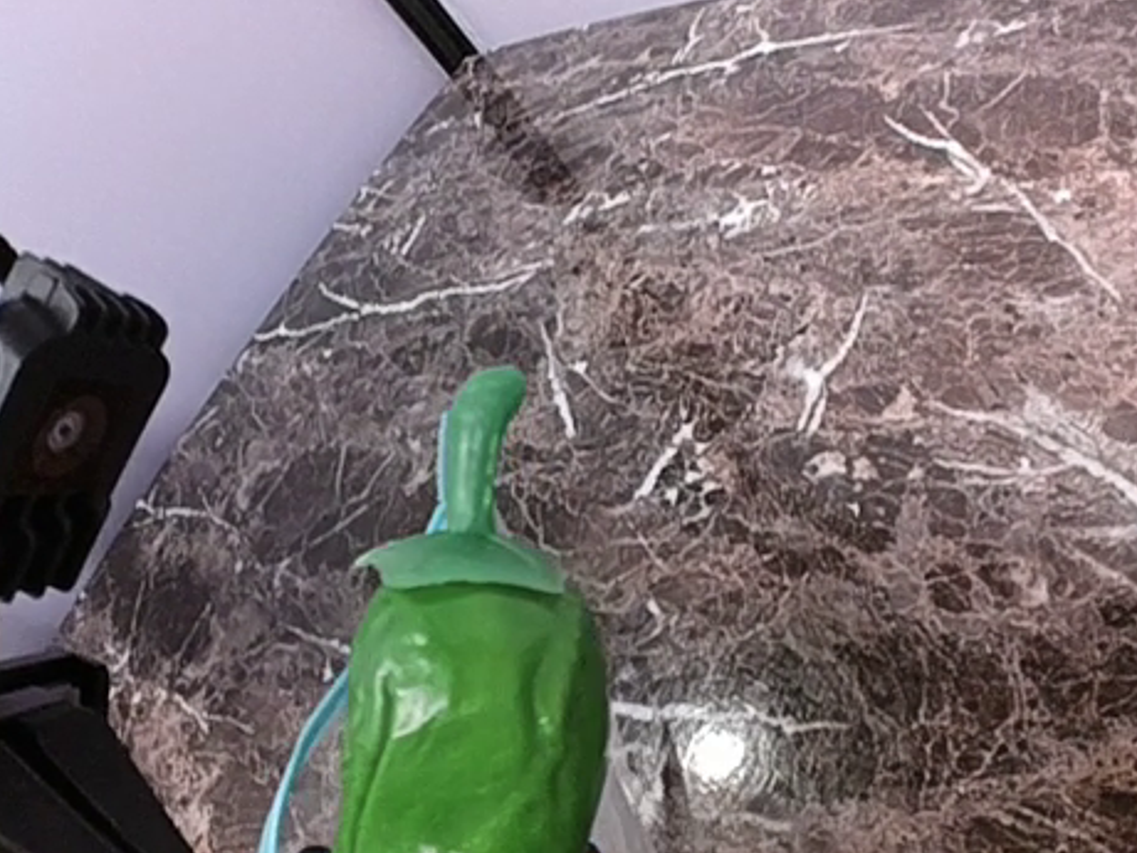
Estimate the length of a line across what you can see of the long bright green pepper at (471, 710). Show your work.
Physical size ≈ 2.3 cm
Opposite edges: (349, 698), (607, 724)
Size in the image = √((607 - 349)² + (724 - 698)²) = 259 px
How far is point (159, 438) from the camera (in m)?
0.65
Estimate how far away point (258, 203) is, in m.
0.71
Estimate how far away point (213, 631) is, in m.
0.47
